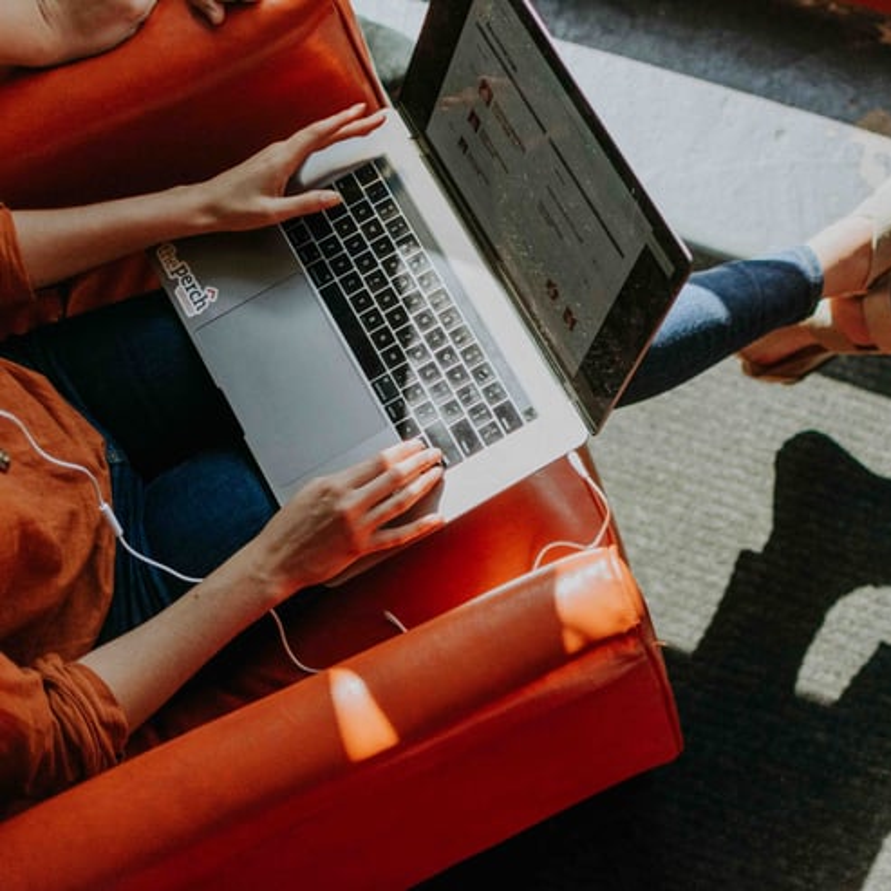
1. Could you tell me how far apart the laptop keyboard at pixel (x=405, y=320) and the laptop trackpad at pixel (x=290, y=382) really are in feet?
0.4 feet.
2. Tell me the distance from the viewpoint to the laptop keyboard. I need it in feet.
6.0 feet.
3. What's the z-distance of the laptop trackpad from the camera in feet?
5.9 feet.
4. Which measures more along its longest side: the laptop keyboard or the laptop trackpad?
The laptop keyboard.
